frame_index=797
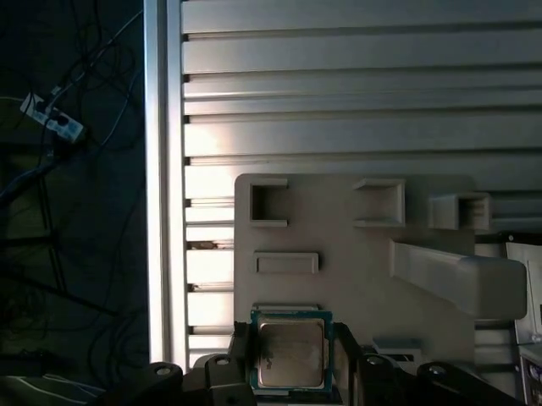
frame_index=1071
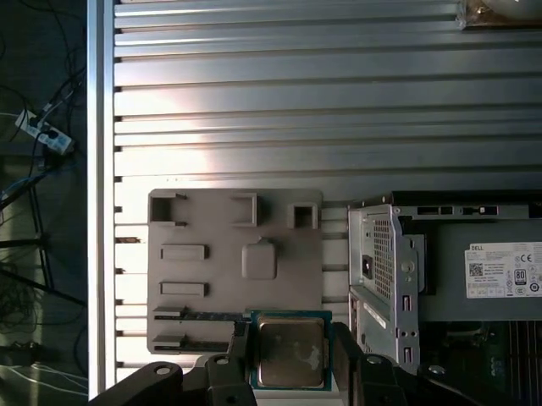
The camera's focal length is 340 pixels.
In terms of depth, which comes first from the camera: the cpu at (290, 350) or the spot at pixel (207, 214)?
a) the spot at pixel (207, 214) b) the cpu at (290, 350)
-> b)
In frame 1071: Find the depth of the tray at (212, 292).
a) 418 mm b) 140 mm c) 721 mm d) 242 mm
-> a)
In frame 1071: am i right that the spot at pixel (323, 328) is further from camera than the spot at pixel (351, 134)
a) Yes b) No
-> b)
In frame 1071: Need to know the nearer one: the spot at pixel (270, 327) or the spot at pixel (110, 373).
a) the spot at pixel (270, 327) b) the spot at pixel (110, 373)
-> a)
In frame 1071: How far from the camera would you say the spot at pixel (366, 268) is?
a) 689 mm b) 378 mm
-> b)
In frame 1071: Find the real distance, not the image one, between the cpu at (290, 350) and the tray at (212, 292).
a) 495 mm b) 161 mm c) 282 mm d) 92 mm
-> c)
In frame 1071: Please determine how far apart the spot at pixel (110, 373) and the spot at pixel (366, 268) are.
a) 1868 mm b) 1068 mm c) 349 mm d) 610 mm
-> c)
